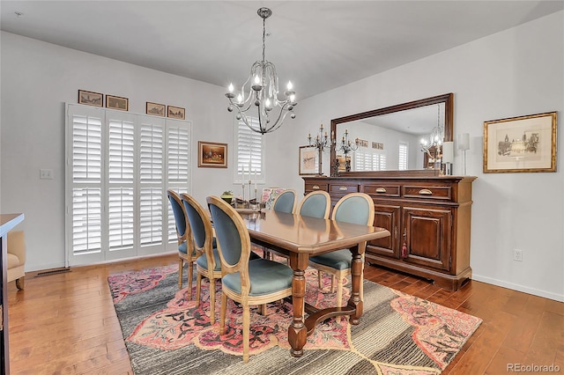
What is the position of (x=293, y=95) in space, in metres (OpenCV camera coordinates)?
(0.12, -0.92, 2.64)

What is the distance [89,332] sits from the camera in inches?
77.4

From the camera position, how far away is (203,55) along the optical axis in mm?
3453

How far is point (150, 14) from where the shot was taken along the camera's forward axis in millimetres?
2607

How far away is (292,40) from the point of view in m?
3.04

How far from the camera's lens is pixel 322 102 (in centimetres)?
482

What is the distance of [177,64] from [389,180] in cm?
331

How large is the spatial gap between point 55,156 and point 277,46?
120 inches

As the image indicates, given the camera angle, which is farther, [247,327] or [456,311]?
[456,311]

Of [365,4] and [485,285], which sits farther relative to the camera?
[485,285]

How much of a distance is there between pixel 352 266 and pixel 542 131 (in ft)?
7.80

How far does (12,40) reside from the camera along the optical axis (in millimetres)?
3057

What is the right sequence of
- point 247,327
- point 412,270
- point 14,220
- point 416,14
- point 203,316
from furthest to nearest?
point 412,270, point 416,14, point 203,316, point 247,327, point 14,220

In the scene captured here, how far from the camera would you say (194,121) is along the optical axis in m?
4.35

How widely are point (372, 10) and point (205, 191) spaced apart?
340 centimetres

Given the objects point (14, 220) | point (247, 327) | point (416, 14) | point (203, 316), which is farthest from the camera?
point (416, 14)

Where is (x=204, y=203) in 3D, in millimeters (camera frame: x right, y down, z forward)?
(-1313, 274, 4469)

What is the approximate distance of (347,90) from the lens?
439 centimetres

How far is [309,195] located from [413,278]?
159 cm

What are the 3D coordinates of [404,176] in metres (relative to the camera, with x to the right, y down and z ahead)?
(1.58, -0.14, 3.44)

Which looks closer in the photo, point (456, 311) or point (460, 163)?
point (456, 311)

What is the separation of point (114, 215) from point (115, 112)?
1.41 m

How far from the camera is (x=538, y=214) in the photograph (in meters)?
2.65
